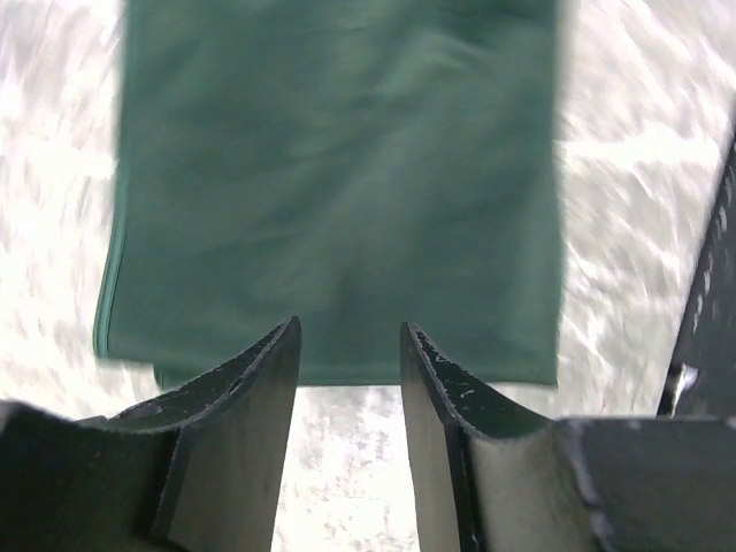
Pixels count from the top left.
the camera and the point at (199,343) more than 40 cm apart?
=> no
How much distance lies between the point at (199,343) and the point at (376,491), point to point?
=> 13.2 cm
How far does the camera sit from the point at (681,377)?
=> 26.1 cm
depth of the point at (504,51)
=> 25.5 cm
